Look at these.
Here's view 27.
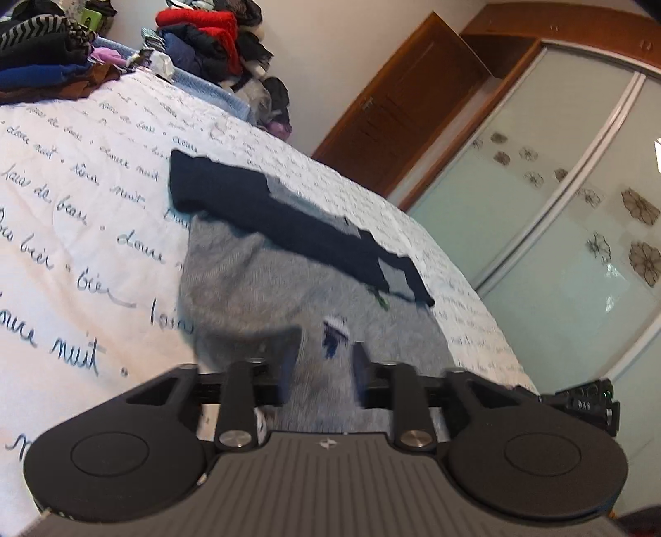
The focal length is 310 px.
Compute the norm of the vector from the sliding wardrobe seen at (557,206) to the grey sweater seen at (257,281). 1337 mm
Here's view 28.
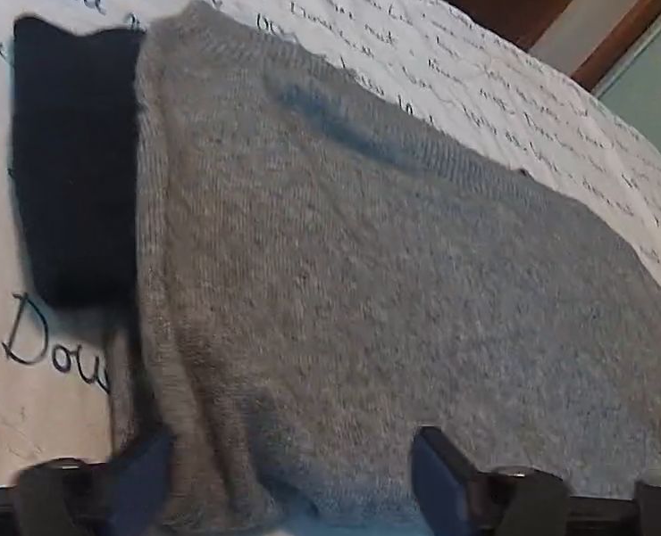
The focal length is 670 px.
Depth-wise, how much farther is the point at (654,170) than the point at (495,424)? 601 mm
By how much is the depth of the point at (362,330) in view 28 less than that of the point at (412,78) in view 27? 2049 mm
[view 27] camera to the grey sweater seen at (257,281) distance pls 298 mm
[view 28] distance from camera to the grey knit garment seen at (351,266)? 251 mm
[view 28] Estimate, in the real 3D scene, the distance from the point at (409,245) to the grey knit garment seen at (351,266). 46 mm
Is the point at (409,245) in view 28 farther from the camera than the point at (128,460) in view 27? yes
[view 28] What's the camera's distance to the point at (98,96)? 243 mm
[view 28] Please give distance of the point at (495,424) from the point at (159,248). 146 mm
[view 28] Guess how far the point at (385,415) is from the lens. 209 mm
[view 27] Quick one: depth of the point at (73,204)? 199 mm
